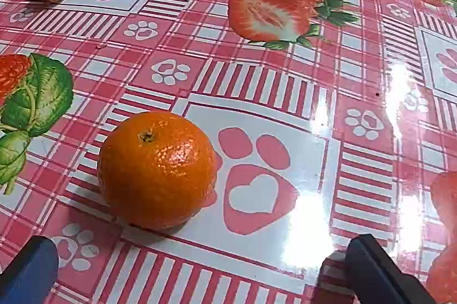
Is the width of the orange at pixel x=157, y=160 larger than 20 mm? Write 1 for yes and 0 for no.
1
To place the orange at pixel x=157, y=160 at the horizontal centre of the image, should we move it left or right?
right
